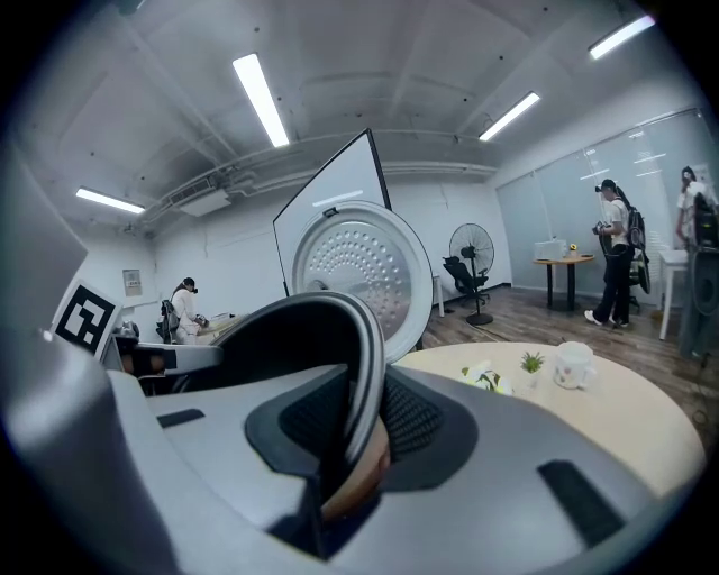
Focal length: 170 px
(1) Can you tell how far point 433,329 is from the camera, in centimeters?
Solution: Around 236.4 cm.
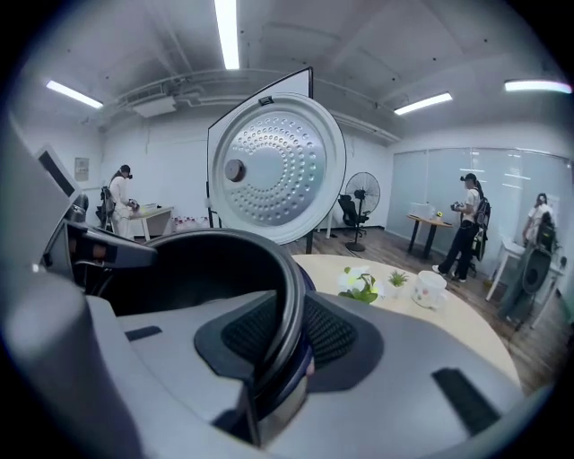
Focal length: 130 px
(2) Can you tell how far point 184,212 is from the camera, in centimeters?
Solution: Around 256.3 cm.
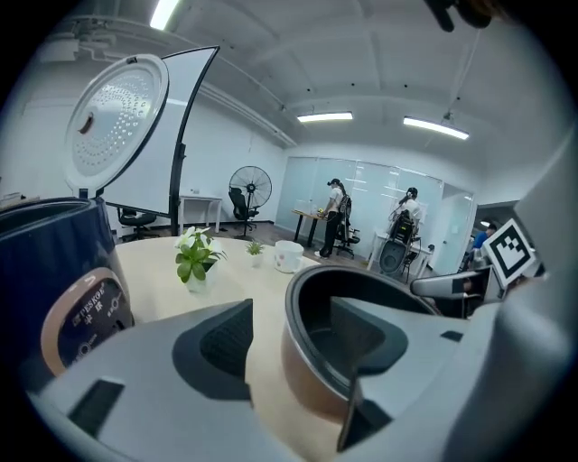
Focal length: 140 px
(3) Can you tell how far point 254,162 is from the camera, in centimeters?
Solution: Around 345.6 cm.
